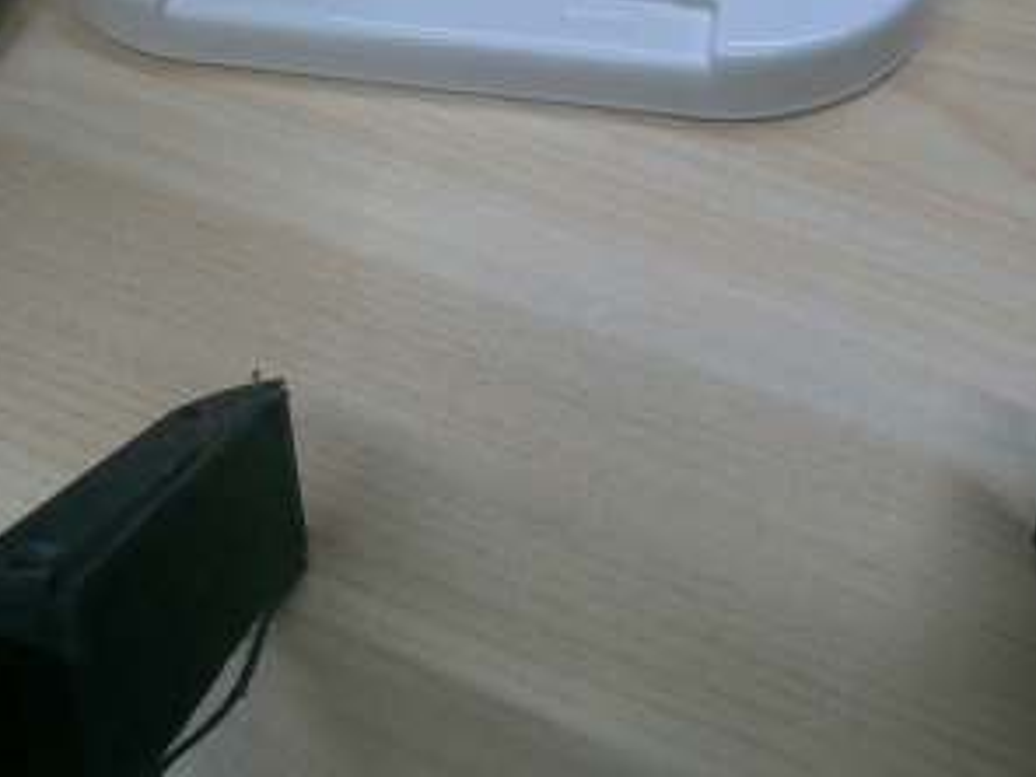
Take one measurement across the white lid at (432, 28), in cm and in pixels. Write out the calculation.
Real size ≈ 14.4 cm
Edge pixels: (103, 28), (918, 28)
Size in pixels = 918 - 103 = 815 px
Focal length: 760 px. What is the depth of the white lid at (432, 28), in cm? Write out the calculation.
Depth = focal length · real size / size in pixels = 760 · 14.4 / 815 = 13.4 cm
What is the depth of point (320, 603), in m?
0.095
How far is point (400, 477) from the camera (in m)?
0.102
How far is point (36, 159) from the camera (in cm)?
12.8
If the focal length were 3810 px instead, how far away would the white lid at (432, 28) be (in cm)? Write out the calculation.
Depth = focal length · real size / size in pixels = 3810 · 14.4 / 815 = 67.3 cm
